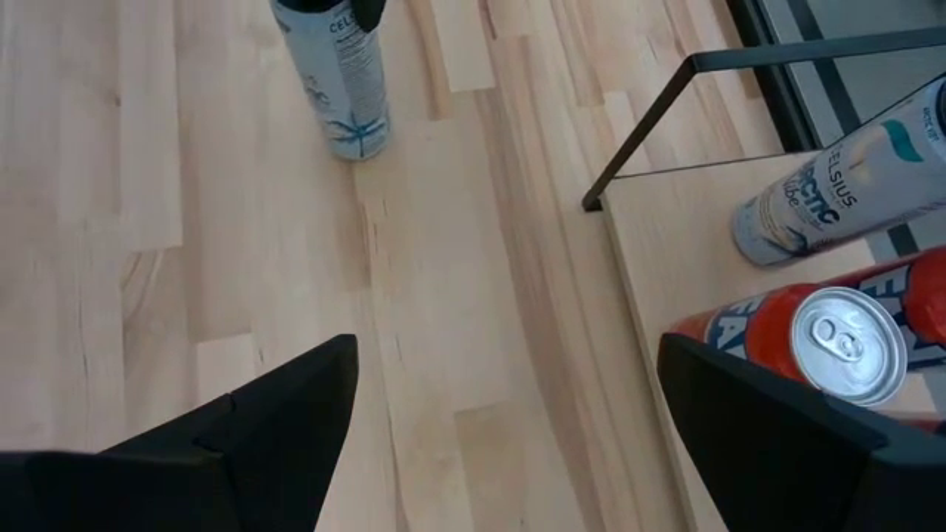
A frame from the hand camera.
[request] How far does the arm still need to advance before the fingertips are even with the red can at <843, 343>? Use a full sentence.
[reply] Depth-wise, along the approach, the red can at <843, 343> lies in front of the fingers by 94 mm.
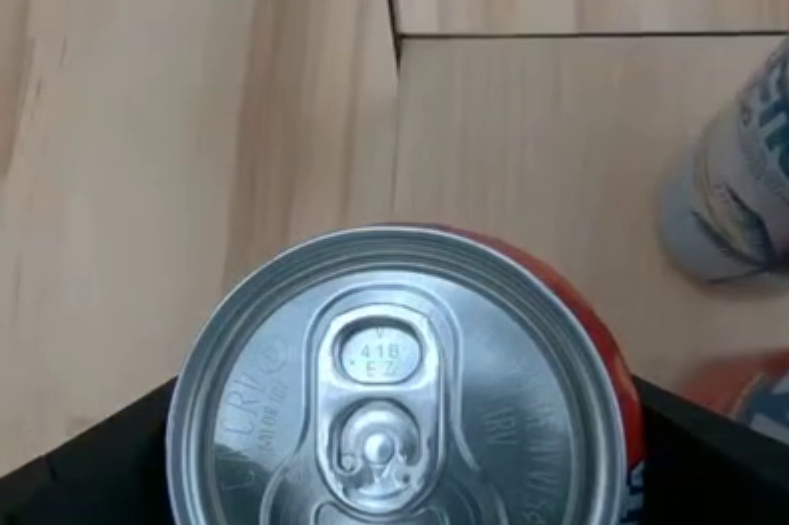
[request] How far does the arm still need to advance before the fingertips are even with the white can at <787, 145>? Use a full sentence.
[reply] Depth-wise, along the approach, the white can at <787, 145> lies in front of the fingers by 35 mm.
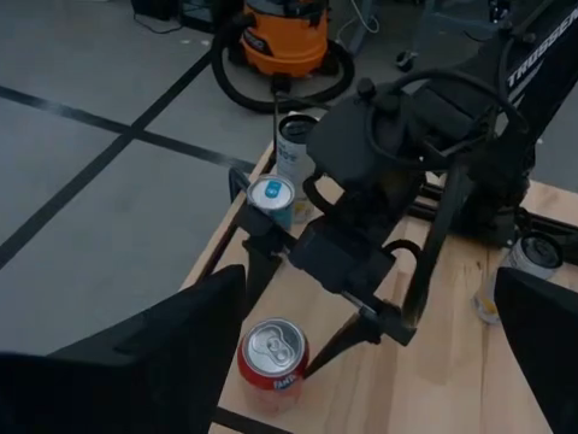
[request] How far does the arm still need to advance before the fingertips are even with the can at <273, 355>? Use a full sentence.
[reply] Depth-wise, along the approach, the can at <273, 355> lies in front of the fingers by 180 mm.
